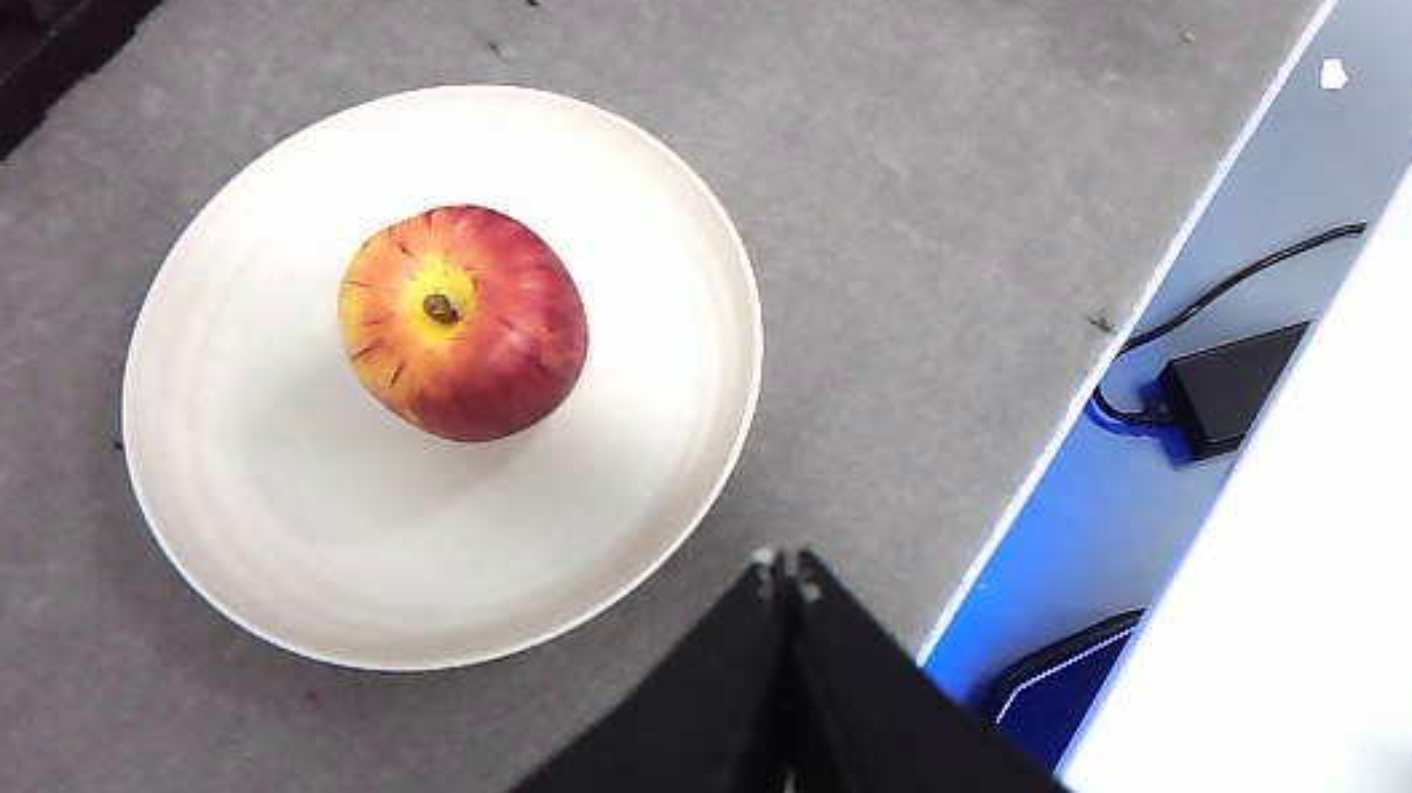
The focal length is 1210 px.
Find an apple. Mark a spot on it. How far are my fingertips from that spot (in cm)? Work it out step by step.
Where the fingertips would meet: pixel (785, 593), depth ≈ 13.3 cm
Apple: pixel (459, 306), depth ≈ 34.5 cm
Forward = object depth - fingertip depth = 34.5 - 13.3 = 21.2 cm
Right of the fingertips ≈ -9.2 cm
Down from the fingertips ≈ -3.9 cm
Straight-line distance = √(forward² + right² + down²) = √(21.2² + (-9.2)² + (-3.9)²) = 23.4 cm
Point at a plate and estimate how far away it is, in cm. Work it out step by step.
Pixel: (365, 539)
Edges: (152, 522), (734, 230)
Size in pixels = √((734 - 152)² + (522 - 230)²) = 651 px
Physical size ≈ 20.0 cm
Depth = focal length · physical size / size in pixels = 1210 · 20.0 / 651 = 37.2 cm
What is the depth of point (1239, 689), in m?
0.355
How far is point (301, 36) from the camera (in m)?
0.468
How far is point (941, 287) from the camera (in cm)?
42.4
